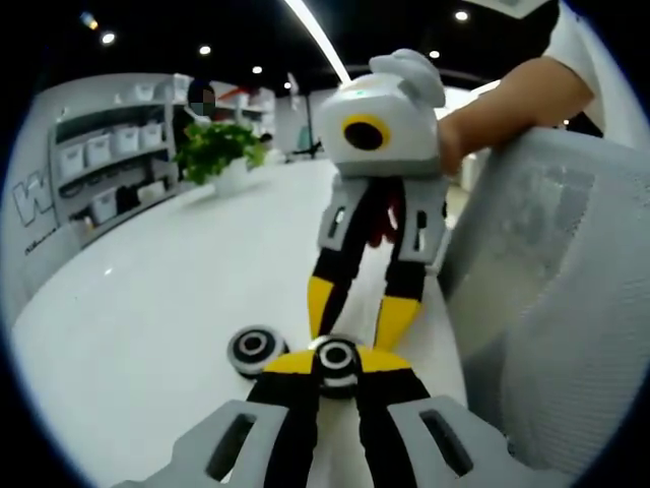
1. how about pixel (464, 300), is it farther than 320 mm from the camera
no
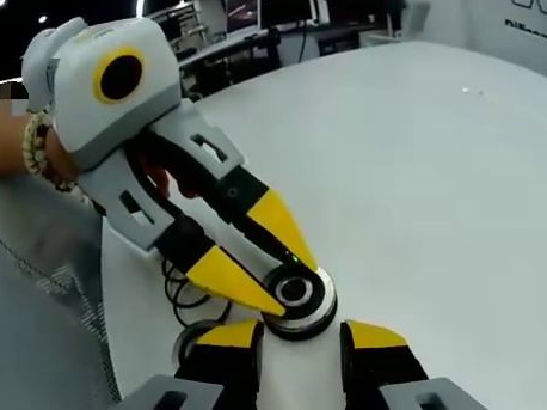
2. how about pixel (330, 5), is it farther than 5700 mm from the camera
no
